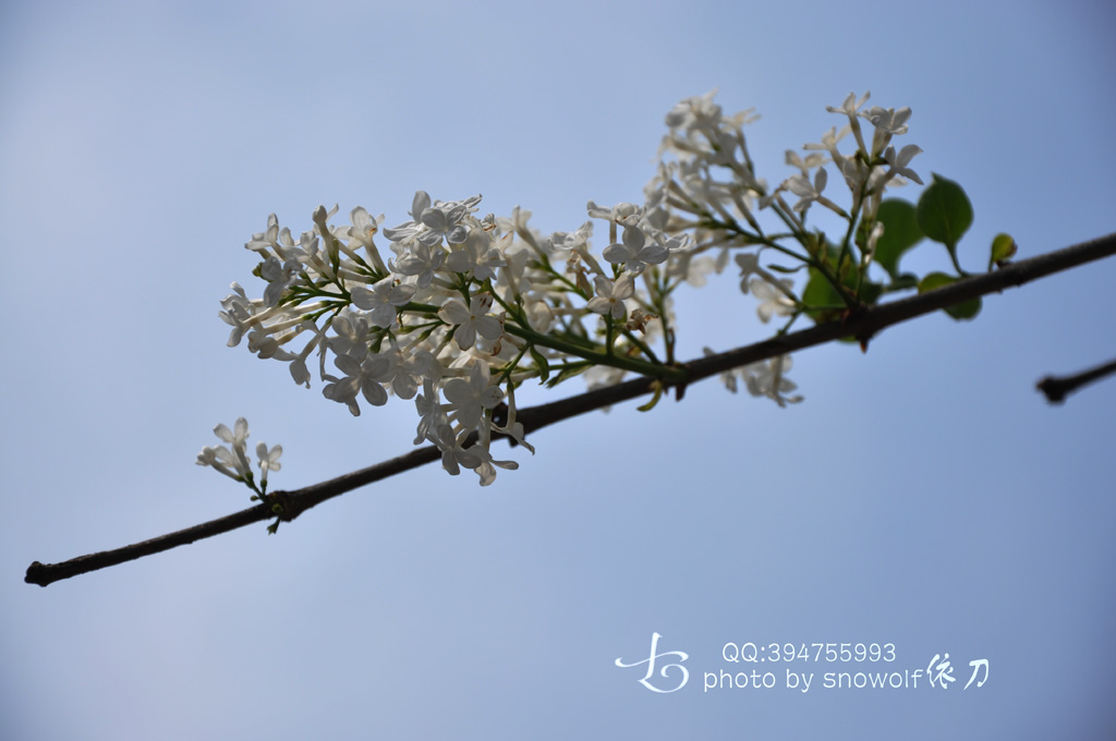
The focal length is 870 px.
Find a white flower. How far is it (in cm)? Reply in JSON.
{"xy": [472, 396], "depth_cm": 21.6}
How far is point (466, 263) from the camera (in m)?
0.210
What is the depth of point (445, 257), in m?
0.215
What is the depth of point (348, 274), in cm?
22.7
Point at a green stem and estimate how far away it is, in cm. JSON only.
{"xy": [598, 356], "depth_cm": 24.0}
